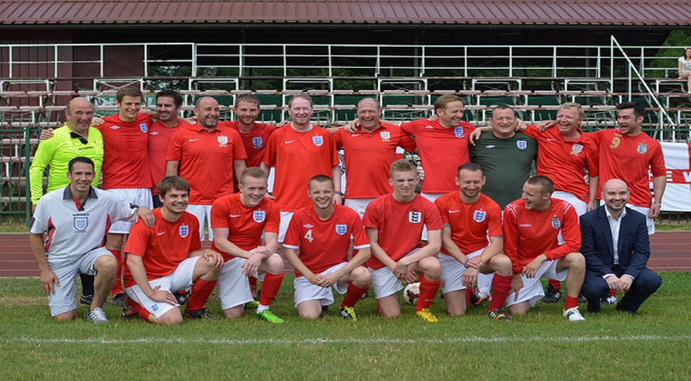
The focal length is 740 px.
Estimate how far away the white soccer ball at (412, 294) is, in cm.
725.0
